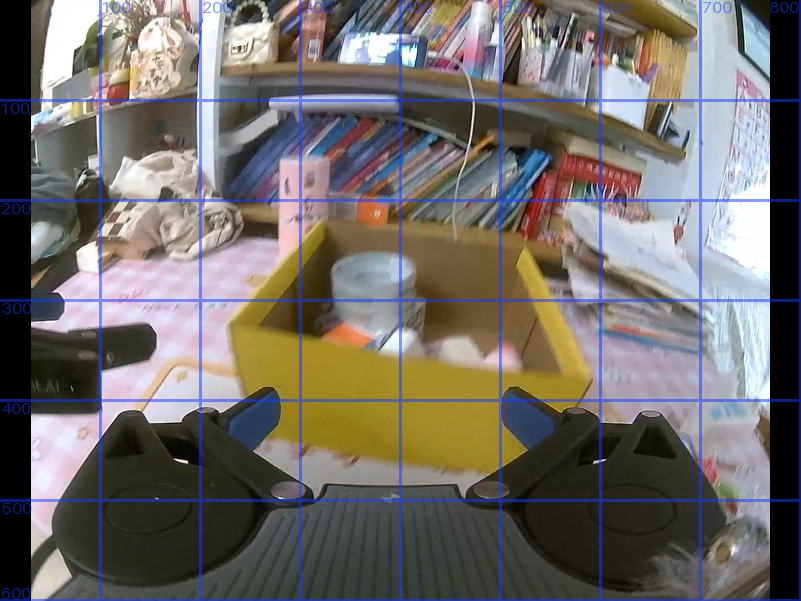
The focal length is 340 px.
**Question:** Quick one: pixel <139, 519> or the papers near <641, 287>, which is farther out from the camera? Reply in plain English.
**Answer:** Looks like the papers near <641, 287>.

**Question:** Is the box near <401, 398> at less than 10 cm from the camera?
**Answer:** no

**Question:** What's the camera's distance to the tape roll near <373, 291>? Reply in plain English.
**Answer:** That's 31.0 cm.

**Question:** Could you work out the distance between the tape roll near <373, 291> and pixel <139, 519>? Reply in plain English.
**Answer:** 27.7 cm or so.

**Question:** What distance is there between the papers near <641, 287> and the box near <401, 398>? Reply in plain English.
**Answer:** Roughly 45.6 cm in a straight line.

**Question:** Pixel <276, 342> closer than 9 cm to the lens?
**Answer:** no

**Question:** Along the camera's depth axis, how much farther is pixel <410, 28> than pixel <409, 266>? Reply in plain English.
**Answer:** Depth difference is 13.2 cm.

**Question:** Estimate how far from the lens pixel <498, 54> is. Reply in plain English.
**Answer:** 44.6 cm or so.

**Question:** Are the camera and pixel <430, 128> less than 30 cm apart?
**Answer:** no

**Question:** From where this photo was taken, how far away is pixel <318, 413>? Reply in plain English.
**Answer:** Approximately 24.4 cm.

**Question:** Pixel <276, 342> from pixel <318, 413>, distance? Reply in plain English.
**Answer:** About 6.8 cm.

